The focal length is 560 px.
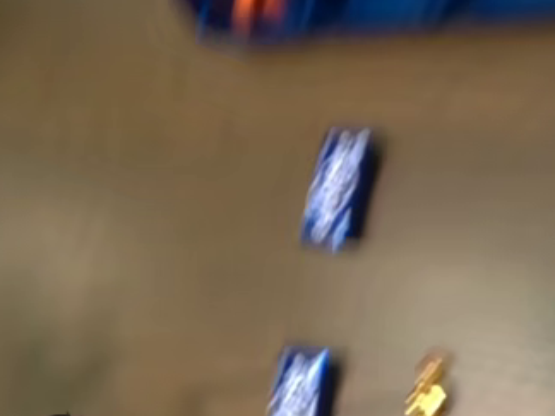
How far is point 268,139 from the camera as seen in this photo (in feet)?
1.448

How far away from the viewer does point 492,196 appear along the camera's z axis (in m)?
0.328

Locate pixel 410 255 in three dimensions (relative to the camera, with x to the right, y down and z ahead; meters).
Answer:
(0.085, 0.030, 0.349)

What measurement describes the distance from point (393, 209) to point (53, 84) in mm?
420

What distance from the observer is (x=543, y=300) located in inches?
11.65

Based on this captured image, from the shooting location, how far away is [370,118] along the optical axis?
39.1cm

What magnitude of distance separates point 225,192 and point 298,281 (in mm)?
103

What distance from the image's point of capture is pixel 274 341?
394mm

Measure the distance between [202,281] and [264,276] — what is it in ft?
0.193

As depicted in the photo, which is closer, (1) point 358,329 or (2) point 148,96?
(1) point 358,329

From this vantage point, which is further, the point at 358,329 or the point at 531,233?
the point at 358,329

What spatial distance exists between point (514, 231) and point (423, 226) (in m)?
0.057

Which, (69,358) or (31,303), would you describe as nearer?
(69,358)

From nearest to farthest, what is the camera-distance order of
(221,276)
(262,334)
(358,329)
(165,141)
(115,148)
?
(358,329) < (262,334) < (221,276) < (165,141) < (115,148)

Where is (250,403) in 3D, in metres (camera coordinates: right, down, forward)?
(-0.018, 0.138, 0.393)

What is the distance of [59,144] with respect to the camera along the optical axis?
59.6 cm

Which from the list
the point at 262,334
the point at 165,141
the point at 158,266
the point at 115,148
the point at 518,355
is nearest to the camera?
the point at 518,355

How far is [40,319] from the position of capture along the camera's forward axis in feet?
1.797

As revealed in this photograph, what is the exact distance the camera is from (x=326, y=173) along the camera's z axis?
1.223 ft

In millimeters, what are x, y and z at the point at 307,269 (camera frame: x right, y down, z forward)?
(22, 43, 392)

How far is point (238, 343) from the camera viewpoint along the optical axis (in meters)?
0.411

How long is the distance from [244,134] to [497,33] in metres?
0.204

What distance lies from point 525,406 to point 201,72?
369 millimetres
